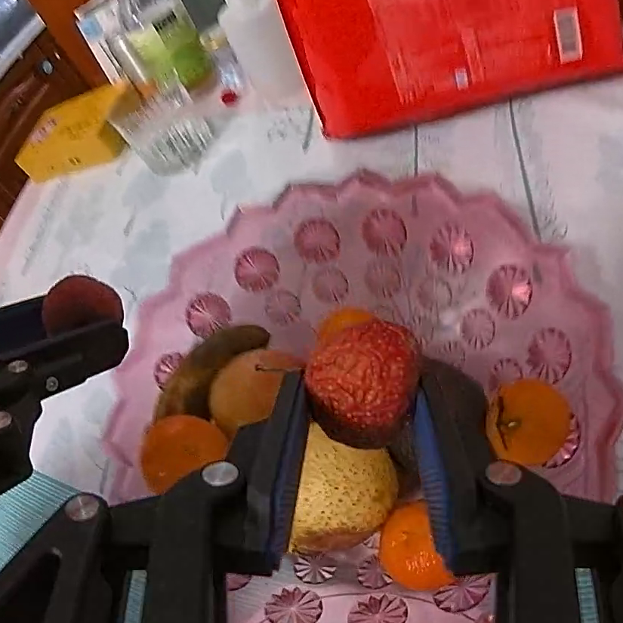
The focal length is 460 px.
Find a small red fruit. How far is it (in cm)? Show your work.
Location: (363, 374)
Edge pixels: (340, 443), (379, 320)
Apparent size = √((379 - 340)² + (443 - 320)²) = 129 px
Physical size ≈ 3.3 cm
Depth = focal length · physical size / apparent size = 460 · 3.3 / 129 = 11.8 cm
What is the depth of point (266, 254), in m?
0.29
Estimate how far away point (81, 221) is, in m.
0.44
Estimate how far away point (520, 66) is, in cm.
33.1
